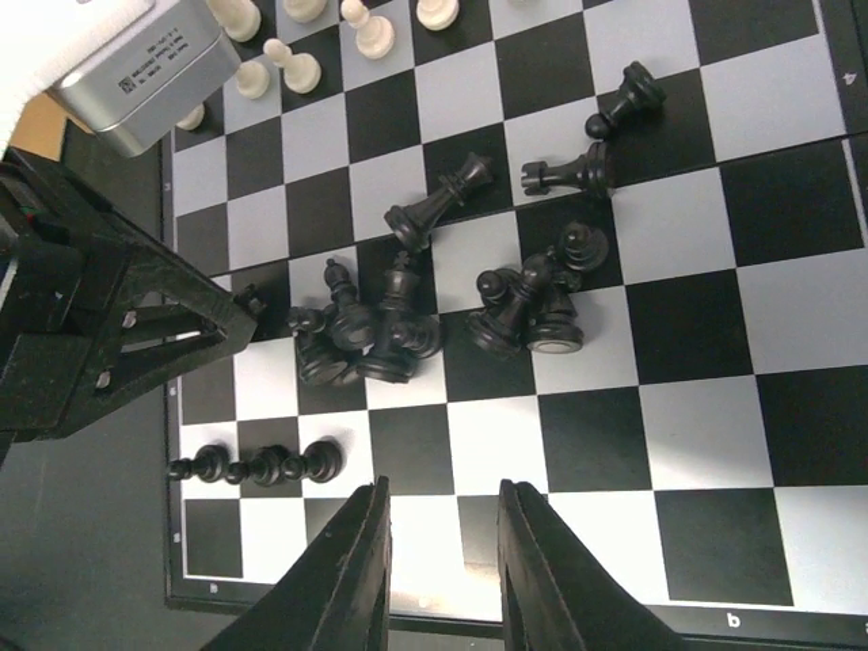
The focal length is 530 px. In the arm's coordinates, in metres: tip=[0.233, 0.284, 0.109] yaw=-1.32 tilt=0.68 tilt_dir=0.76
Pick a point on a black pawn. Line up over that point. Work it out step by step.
Black pawn: at (411, 223)
Where the gripper would land: (536, 458)
Gap right in the image ≈ -0.037 m
Gap up in the image ≈ 0.078 m
Image right, in the arm's axes = (cos(yaw), sin(yaw)) = (cos(-1.32), sin(-1.32)) = (0.248, -0.969)
Image up, in the arm's axes = (-sin(yaw), cos(yaw)) = (0.969, 0.248)
Move = gap right · image right + gap up · image up = -0.037 · (0.248, -0.969) + 0.078 · (0.969, 0.248) = (0.066, 0.055) m
Goal = tip + move = (0.233, 0.284) + (0.066, 0.055) = (0.299, 0.339) m
Length of the move = √(0.066² + 0.055²) = 0.086 m
Lined up before moving (within 0.02 m)? 0.086 ≥ 0.02, so no
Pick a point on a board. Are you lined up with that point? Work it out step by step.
Board: at (697, 444)
Where the gripper would land: (536, 458)
Gap right in the image ≈ 0.047 m
Gap up in the image ≈ 0.006 m
Image right, in the arm's axes = (cos(yaw), sin(yaw)) = (cos(-1.32), sin(-1.32)) = (0.248, -0.969)
Image up, in the arm's axes = (-sin(yaw), cos(yaw)) = (0.969, 0.248)
Move = gap right · image right + gap up · image up = 0.047 · (0.248, -0.969) + 0.006 · (0.969, 0.248) = (0.017, -0.044) m
Goal = tip + move = (0.233, 0.284) + (0.017, -0.044) = (0.250, 0.240) m
Length of the move = √(0.017² + (-0.044)²) = 0.047 m
Lined up (within 0.02 m)? 0.047 ≥ 0.02, so no
